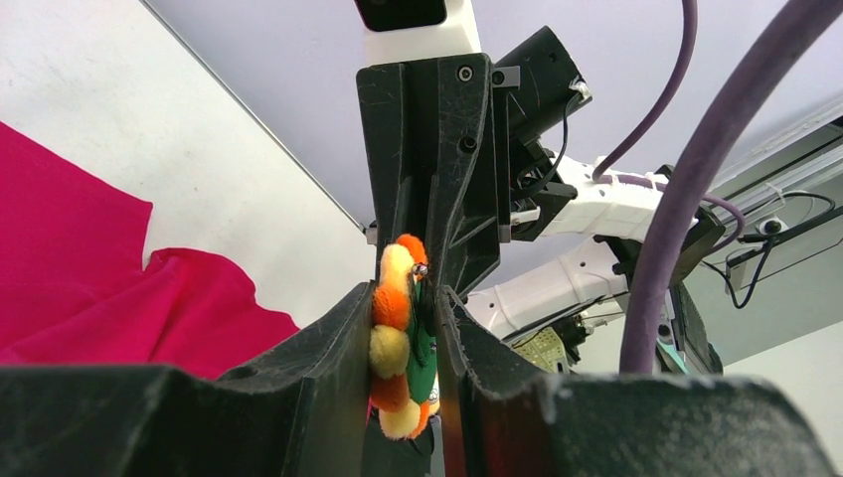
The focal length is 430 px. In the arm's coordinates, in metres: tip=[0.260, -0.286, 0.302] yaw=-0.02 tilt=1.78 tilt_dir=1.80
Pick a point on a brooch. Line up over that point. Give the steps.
Brooch: at (401, 338)
Spot straight below the gripper: (404, 292)
Offset right in the picture ≈ 0.002 m
Offset up in the picture ≈ -0.019 m
Picture right, in the arm's axes = (cos(yaw), sin(yaw)) = (cos(-0.02), sin(-0.02)) = (1.000, -0.020)
Picture up, in the arm's axes = (-sin(yaw), cos(yaw)) = (0.020, 1.000)
Move = offset right × picture right + offset up × picture up = 0.002 × (1.000, -0.020) + (-0.019) × (0.020, 1.000) = (0.002, -0.019) m
New position = tip + move = (0.260, -0.286) + (0.002, -0.019) = (0.262, -0.305) m
Length of the move = √(0.002² + (-0.019)²) = 0.019 m
Lined up already (within 0.02 m)? 0.019 < 0.02, so yes
